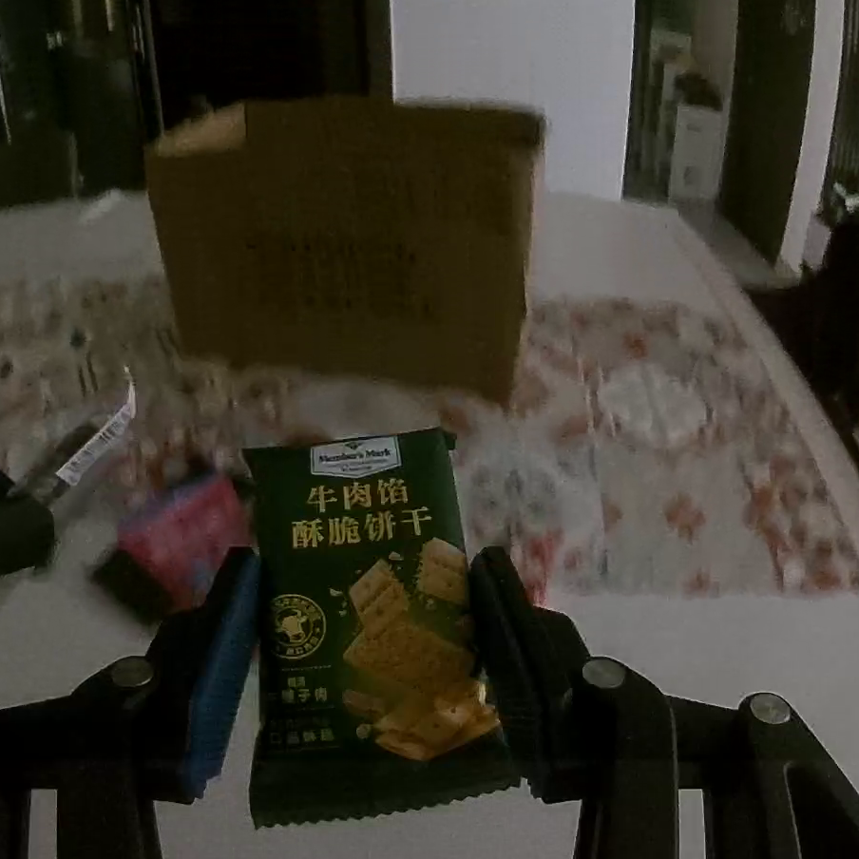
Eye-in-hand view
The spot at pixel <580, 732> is 0.133 m above the table.
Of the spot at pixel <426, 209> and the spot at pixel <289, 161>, the spot at pixel <426, 209> is lower.
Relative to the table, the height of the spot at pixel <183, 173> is 0.135 m.
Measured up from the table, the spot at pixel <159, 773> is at 0.139 m.
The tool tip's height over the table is 0.104 m.
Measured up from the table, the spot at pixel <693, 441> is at 0.000 m.
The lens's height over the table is 0.211 m.
